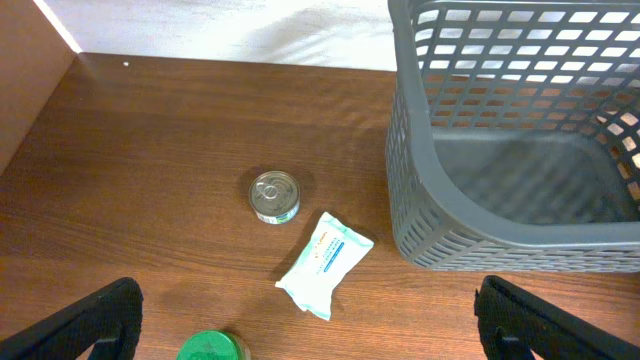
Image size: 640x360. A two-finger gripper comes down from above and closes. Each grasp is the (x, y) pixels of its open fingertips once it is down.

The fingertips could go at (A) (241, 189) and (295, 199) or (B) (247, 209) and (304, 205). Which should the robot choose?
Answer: B

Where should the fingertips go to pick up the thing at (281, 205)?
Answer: [[247, 208], [304, 194]]

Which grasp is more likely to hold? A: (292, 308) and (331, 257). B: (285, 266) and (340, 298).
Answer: B

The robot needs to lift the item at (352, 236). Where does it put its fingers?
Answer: [[298, 247], [350, 282]]

